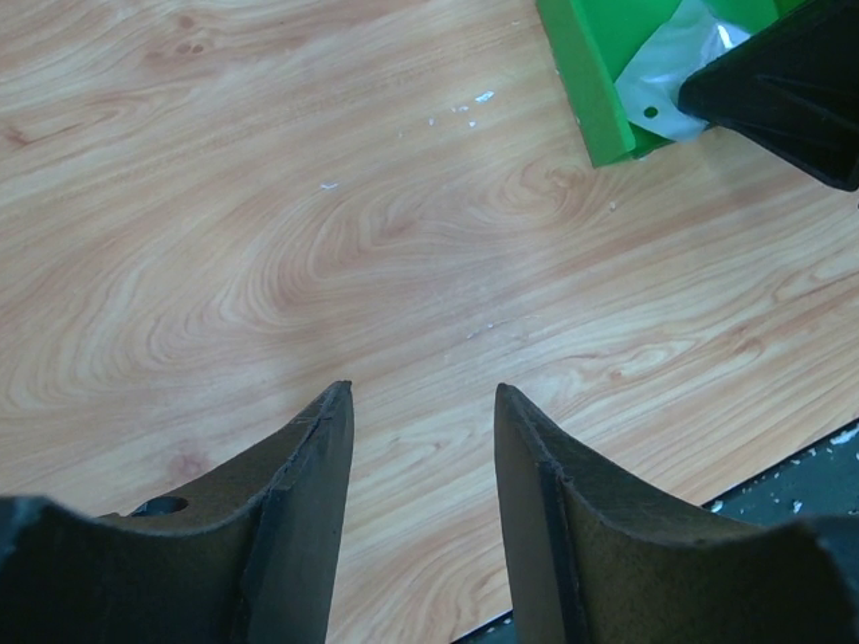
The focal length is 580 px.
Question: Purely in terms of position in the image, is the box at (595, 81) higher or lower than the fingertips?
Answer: Higher

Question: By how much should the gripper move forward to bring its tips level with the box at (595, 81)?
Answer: 0.151 m

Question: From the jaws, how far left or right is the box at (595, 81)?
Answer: Right: 0.071 m

